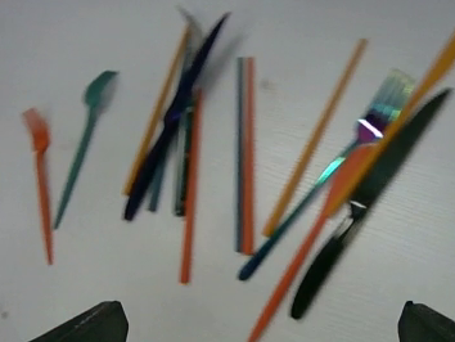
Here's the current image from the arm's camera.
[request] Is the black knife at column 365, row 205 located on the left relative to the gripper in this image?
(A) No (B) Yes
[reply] A
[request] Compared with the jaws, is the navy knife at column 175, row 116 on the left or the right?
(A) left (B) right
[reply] A
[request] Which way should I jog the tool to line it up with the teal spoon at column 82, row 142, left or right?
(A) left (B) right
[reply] A
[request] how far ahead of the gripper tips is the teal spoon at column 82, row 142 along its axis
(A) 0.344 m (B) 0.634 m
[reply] A
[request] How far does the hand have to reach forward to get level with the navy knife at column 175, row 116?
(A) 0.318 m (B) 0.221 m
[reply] A
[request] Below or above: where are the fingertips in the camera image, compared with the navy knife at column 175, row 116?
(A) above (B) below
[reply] B
